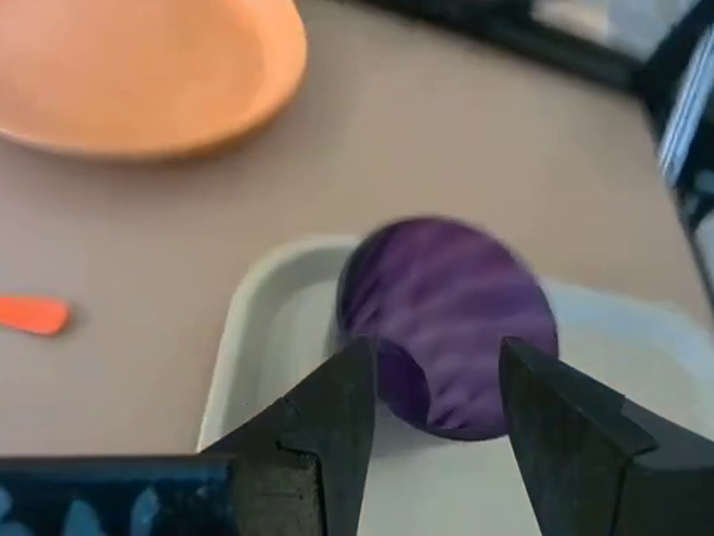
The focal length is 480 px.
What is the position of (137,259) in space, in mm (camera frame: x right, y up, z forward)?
(-135, 5, 309)

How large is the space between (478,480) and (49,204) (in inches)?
12.38

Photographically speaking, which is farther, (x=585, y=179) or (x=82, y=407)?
(x=585, y=179)

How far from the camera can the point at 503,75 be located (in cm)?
53.6

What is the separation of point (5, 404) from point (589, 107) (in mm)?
599

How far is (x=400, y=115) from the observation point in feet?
1.48

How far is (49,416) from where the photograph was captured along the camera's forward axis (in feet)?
0.83

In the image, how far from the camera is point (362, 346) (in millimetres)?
99

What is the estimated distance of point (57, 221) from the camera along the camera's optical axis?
30.9 cm

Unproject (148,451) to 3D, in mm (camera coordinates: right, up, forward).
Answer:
(-107, -94, 254)

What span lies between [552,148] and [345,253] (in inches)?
11.06

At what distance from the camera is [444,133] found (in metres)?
0.46

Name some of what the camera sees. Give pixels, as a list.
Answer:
- cup [446,322]

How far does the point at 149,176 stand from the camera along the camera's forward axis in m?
0.34

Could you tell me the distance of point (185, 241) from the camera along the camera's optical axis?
0.32m

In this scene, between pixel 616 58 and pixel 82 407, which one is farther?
pixel 616 58

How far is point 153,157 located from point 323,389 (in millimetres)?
292
